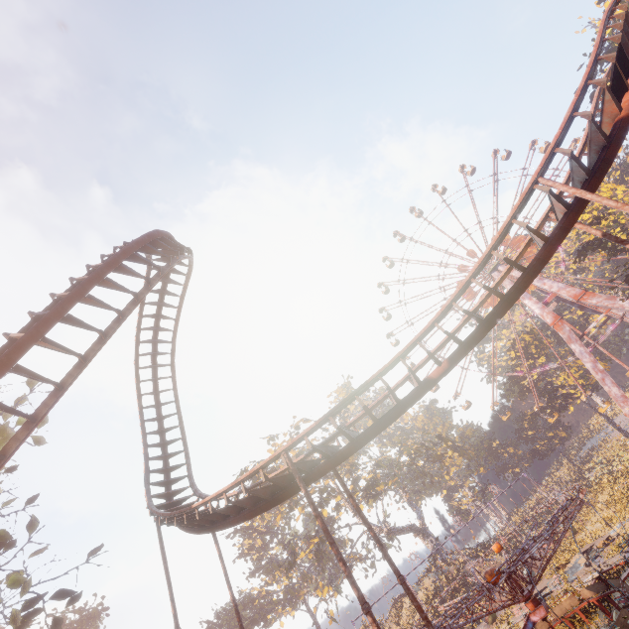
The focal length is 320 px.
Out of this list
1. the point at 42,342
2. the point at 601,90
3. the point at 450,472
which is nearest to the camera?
the point at 42,342

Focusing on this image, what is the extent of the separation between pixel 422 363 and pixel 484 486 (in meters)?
76.4

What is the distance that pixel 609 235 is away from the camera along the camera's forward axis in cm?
837

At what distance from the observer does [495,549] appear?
1737 cm

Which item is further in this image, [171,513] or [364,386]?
[171,513]

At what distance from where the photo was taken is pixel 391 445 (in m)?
42.7

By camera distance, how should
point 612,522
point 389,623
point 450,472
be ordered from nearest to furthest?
point 612,522
point 389,623
point 450,472

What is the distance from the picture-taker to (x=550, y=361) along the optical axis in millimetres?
57721

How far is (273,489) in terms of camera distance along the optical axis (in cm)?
1080

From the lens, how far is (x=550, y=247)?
27.4ft

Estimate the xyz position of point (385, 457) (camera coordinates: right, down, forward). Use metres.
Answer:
(10.25, 20.63, 45.82)

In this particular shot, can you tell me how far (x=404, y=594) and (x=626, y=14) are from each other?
55.4 meters

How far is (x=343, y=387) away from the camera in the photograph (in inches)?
2596

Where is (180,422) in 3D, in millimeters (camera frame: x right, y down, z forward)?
(-8422, 6743, 19953)

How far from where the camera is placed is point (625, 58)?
27.7 feet

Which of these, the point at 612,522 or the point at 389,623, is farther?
the point at 389,623

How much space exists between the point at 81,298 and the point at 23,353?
217 cm

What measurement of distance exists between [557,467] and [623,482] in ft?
138

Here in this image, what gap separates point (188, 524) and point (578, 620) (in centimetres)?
1929

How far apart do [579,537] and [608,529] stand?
6.05 metres

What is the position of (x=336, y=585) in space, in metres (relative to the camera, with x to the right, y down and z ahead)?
(2.99, 35.98, 42.26)

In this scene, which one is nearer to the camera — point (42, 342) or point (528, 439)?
point (42, 342)

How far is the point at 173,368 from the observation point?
68.8 feet
